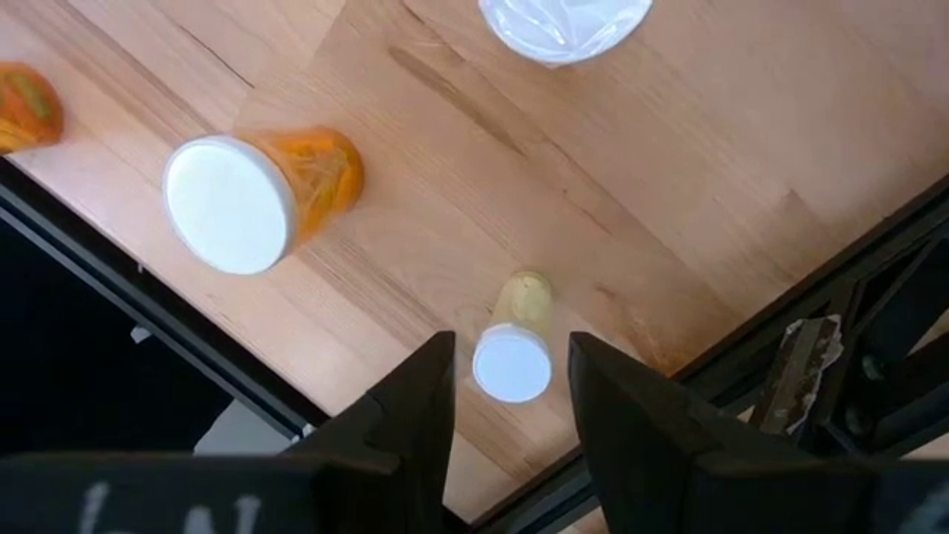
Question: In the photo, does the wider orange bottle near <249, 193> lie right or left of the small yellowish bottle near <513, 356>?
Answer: Left

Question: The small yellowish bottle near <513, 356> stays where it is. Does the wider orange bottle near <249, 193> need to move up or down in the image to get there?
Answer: Down

